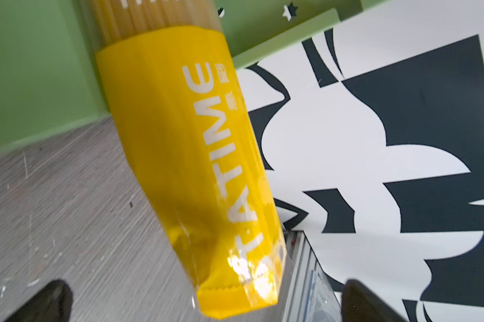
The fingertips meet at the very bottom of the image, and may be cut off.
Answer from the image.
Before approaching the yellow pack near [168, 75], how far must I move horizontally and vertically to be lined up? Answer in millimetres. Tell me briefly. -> Approximately 12 millimeters left and 60 millimeters up.
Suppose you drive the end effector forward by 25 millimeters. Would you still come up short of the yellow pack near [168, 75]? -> yes
